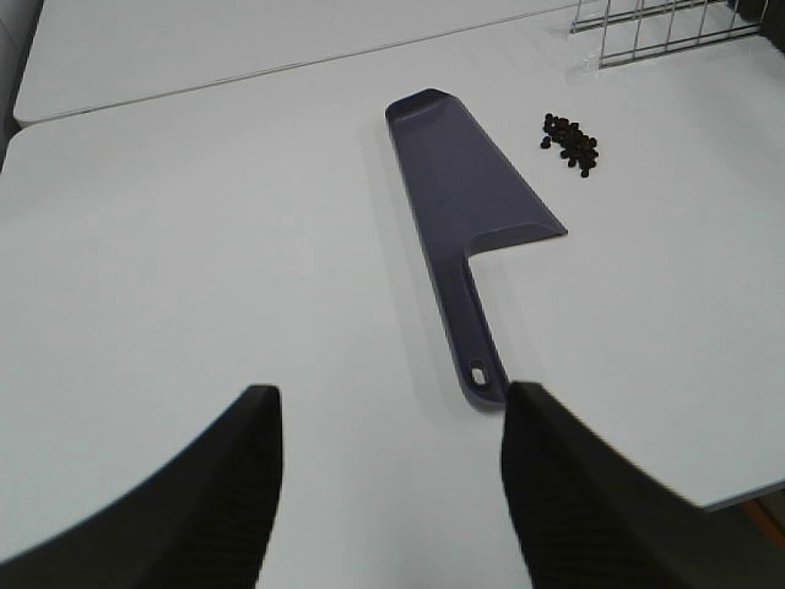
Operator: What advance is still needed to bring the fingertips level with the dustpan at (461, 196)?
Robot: about 416 mm
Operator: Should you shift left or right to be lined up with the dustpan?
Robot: right
